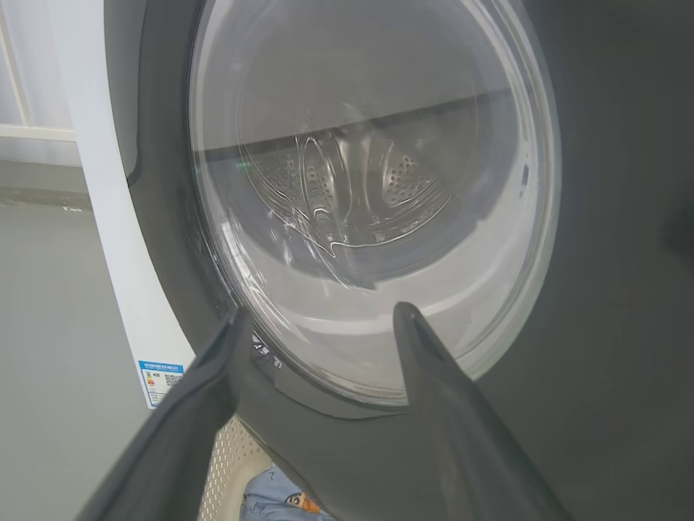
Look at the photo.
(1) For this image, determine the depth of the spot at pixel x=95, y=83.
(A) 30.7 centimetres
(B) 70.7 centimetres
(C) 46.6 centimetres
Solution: (A) 30.7 centimetres
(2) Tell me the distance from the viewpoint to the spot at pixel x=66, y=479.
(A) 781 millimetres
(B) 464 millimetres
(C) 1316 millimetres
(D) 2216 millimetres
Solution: (B) 464 millimetres
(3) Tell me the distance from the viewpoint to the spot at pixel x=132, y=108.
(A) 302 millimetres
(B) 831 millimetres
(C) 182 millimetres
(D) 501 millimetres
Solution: (A) 302 millimetres
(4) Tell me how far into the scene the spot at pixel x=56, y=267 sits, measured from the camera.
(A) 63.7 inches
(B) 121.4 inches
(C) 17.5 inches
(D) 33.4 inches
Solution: (D) 33.4 inches
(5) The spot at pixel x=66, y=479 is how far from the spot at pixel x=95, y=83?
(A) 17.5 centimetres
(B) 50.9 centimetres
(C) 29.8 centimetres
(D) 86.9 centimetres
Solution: (B) 50.9 centimetres
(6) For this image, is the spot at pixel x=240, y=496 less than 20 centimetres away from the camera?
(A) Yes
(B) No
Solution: (B) No
